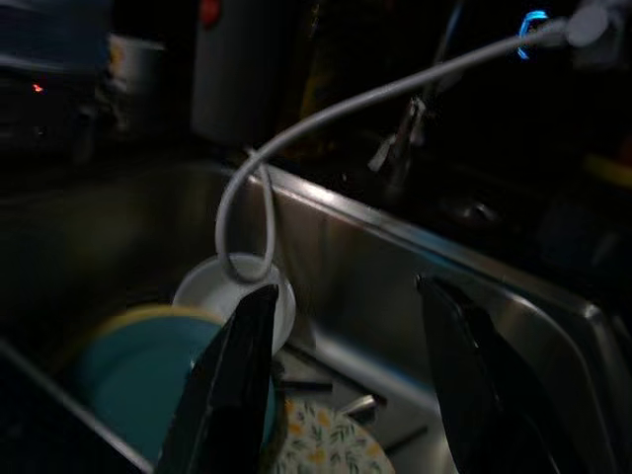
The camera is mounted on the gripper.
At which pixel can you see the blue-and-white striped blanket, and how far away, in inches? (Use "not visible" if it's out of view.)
not visible
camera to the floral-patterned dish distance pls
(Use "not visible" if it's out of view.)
Depth: 16.3 inches.
